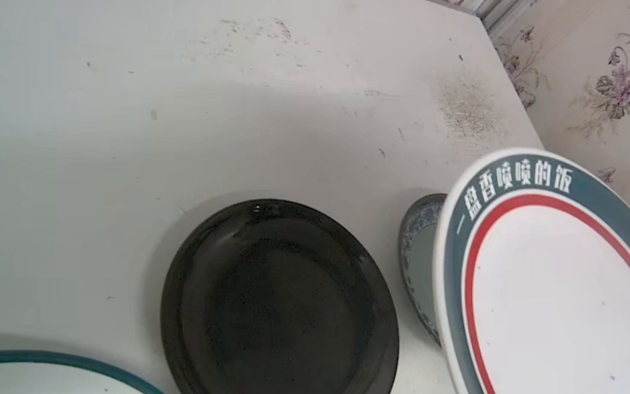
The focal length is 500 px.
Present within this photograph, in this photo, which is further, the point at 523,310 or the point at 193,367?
the point at 193,367

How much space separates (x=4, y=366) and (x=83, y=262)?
6.3cm

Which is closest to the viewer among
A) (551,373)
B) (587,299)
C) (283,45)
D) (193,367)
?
(551,373)

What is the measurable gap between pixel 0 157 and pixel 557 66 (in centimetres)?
65.2

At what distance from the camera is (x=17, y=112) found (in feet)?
1.023

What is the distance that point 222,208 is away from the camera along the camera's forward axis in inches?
13.46

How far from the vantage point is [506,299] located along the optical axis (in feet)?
0.659

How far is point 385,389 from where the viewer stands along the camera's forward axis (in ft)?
1.022

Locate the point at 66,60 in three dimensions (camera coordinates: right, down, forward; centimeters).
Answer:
(-14.2, -7.5, 34.2)

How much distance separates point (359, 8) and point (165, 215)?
1.046 ft

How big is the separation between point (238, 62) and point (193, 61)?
3.5 cm

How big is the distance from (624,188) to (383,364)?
48.3 cm

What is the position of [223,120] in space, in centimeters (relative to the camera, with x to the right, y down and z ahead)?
(-5.9, -5.0, 37.6)

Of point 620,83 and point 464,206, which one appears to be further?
point 620,83

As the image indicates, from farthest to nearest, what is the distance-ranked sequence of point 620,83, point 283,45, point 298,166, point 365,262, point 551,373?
point 620,83, point 283,45, point 298,166, point 365,262, point 551,373

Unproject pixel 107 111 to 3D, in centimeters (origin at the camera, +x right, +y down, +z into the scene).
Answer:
(-11.9, -4.7, 33.7)

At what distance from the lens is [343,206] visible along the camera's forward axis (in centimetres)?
39.2

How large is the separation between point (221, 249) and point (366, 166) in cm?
15.9

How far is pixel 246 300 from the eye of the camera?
31.2 cm

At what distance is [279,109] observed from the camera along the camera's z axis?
409 mm

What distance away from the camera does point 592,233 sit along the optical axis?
0.777ft

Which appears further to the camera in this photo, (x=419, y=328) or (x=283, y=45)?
(x=283, y=45)

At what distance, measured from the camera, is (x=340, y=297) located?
34.2cm
